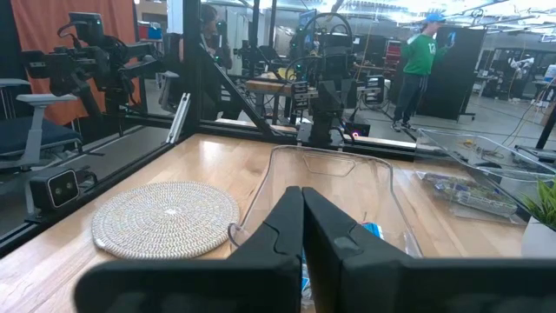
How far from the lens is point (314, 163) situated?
451mm

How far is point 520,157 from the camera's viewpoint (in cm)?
55.8

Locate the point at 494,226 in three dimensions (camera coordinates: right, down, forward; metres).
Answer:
(0.365, 0.116, 0.470)

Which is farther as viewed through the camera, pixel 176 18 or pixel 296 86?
pixel 176 18

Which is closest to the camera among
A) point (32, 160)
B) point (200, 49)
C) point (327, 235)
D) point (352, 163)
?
point (327, 235)

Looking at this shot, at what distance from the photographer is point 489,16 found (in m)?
4.164

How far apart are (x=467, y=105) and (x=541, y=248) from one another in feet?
17.141

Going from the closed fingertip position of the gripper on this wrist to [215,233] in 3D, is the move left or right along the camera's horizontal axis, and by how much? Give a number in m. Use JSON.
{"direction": "left", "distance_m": 0.095}

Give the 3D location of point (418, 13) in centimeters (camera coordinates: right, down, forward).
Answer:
(194.7, -200.4, 387.4)

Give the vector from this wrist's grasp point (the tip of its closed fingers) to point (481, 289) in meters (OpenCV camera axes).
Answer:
(0.015, -0.002, -0.074)

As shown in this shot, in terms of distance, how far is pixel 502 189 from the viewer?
489 mm

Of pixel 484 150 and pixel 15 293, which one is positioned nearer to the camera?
pixel 15 293

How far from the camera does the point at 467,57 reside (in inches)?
168.54

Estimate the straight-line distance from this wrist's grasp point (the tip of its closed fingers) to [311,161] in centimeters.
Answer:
34.5

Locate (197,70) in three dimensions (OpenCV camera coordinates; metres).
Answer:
(-0.217, -0.234, 0.755)

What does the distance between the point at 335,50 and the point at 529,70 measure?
5.319 meters

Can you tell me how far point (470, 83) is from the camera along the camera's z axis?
439.4 cm

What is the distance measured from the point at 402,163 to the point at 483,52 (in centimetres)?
491.1

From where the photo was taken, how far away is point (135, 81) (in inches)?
32.59

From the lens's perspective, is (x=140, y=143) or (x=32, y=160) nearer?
(x=140, y=143)

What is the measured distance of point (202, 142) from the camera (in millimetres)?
742

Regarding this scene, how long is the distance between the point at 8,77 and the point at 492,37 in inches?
227.58

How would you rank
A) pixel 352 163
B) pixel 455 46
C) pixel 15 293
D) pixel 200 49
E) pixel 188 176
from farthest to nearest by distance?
pixel 455 46
pixel 200 49
pixel 188 176
pixel 352 163
pixel 15 293

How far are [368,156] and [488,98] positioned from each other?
16.434 feet

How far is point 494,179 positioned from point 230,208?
0.461 m

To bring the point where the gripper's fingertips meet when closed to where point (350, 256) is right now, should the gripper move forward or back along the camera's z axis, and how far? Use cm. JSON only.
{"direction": "back", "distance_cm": 5.1}

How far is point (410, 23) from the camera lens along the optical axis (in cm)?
391.1
